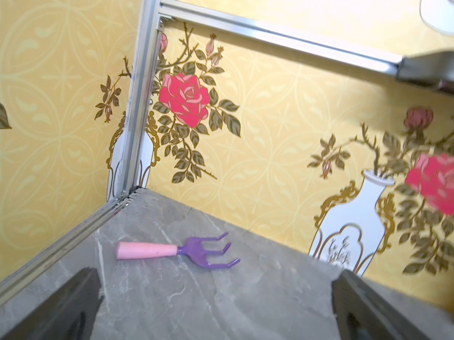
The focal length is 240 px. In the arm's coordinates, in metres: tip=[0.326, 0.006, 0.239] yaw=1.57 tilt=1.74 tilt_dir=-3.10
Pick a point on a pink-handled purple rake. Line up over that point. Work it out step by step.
Pink-handled purple rake: at (177, 251)
Where the gripper would land: below the picture
Gap right in the picture ~ -0.007 m
Gap up in the picture ~ 0.294 m
Picture right, in the arm's axes = (cos(yaw), sin(yaw)) = (cos(1.57), sin(1.57)) = (0.001, 1.000)
Picture up, in the arm's axes = (-sin(yaw), cos(yaw)) = (-1.000, 0.001)
Move = gap right * picture right + gap up * picture up = -0.007 * (0.001, 1.000) + 0.294 * (-1.000, 0.001) = (-0.294, -0.007) m
Goal = tip + move = (0.326, 0.006) + (-0.294, -0.007) = (0.032, -0.001) m
Distance to move = sqrt((-0.294)**2 + (-0.007)**2) = 0.294 m
Already lined up (within 0.02 m)? 0.294 >= 0.02, so no
